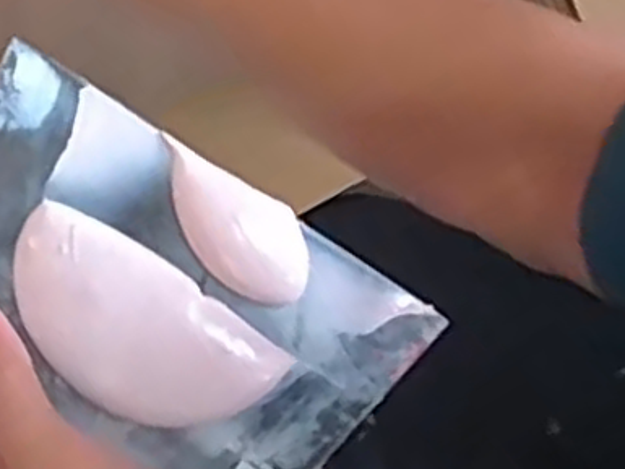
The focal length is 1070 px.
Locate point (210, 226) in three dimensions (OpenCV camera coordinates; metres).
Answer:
(-0.029, -0.002, 0.296)

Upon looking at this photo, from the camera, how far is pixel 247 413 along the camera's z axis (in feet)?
0.98

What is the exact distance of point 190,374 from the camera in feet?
0.97

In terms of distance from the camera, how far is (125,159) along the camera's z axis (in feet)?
0.97

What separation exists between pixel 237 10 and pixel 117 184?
0.15 meters

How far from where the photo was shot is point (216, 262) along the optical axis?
297 millimetres

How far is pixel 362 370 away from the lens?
30.3 centimetres

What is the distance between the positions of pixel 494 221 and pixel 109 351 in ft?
0.58

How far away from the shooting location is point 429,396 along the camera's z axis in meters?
0.59

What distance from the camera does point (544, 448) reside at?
57.9 centimetres

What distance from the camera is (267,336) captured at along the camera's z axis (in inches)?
11.83

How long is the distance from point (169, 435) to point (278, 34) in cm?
18.8

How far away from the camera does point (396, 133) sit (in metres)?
0.42

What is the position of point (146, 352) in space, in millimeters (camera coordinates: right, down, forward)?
(-46, 33, 292)

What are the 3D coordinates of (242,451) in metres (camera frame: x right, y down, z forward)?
(-0.020, 0.061, 0.300)

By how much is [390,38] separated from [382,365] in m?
0.15
